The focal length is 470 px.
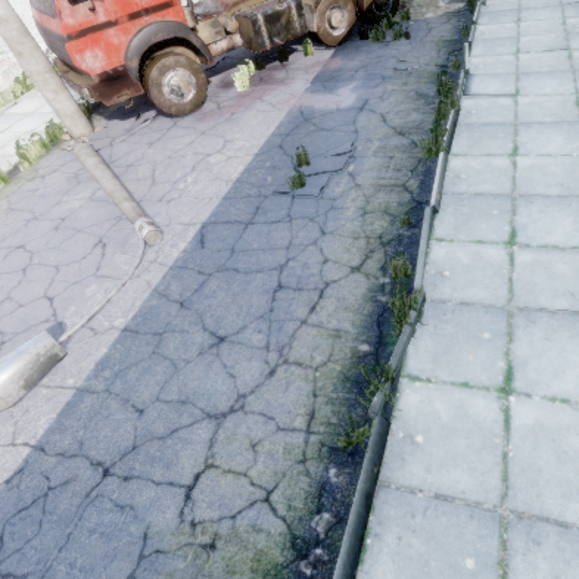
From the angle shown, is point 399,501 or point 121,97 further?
point 121,97

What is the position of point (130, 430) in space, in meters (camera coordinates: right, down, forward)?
(-1.52, 1.34, 5.13)

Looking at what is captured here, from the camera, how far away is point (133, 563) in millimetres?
4271

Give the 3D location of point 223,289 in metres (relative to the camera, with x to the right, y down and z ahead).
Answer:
(-0.80, -0.04, 6.19)

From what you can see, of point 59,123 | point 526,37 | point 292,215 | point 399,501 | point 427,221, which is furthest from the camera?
point 59,123

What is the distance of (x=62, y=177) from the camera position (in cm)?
959

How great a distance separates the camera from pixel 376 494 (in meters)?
4.04

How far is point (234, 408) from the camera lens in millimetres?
4958

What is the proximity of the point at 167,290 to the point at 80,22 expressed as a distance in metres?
5.56

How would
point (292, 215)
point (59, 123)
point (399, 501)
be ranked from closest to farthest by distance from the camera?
point (399, 501) → point (292, 215) → point (59, 123)

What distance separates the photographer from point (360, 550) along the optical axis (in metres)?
3.78

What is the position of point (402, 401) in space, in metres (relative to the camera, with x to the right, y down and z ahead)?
(1.08, 1.02, 4.49)

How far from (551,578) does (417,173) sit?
514 centimetres

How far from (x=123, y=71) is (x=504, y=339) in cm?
849

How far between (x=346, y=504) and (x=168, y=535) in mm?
1484

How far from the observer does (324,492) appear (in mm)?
4170

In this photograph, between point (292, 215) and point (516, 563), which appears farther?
point (292, 215)

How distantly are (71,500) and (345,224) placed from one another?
4182 mm

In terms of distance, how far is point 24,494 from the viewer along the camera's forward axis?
16.4 feet

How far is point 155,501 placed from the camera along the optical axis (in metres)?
4.56

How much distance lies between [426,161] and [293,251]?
2.64 metres

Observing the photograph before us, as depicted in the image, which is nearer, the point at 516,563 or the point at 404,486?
the point at 516,563

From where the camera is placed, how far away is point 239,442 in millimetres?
4701
